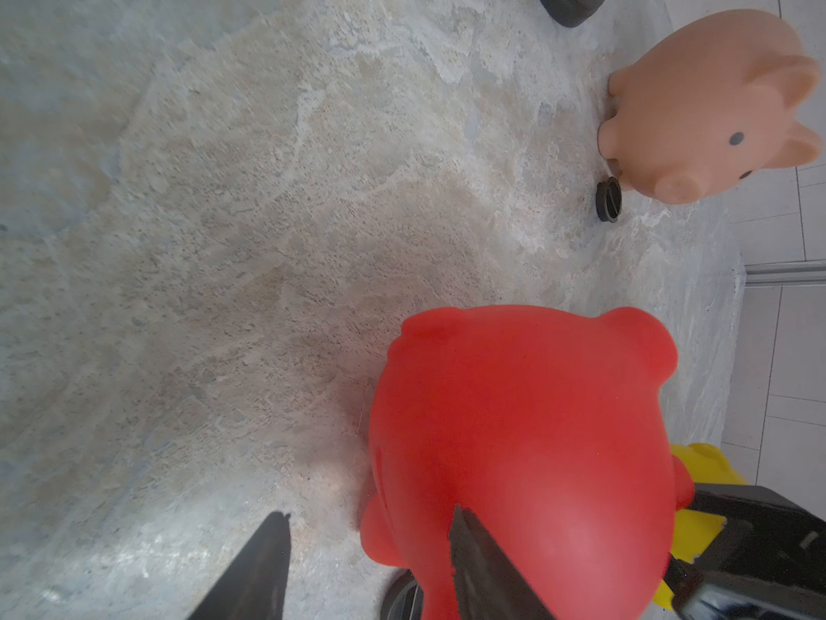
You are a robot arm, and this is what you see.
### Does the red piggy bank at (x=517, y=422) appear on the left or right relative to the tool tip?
Right.

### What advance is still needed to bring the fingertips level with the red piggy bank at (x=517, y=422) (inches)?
0.5 in.

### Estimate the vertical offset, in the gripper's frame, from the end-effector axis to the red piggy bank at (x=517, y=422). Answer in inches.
Up: 0.8 in.

